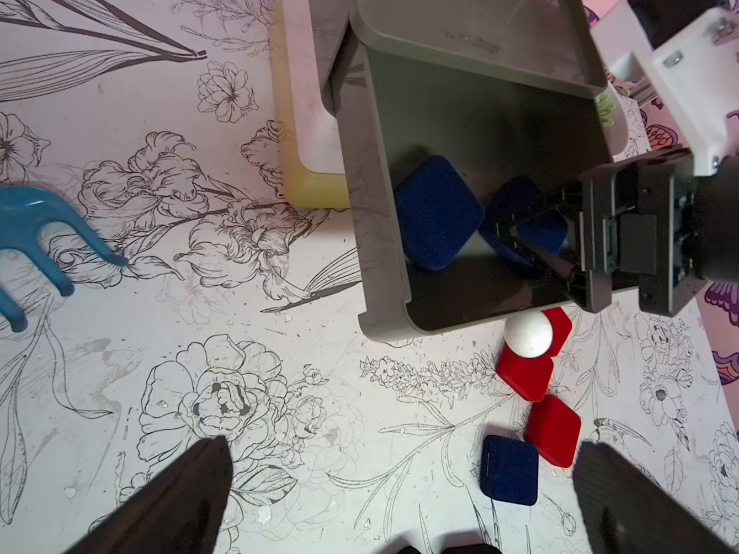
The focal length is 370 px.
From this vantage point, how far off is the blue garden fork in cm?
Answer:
26.4
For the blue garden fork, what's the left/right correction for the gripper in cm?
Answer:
28.7 left
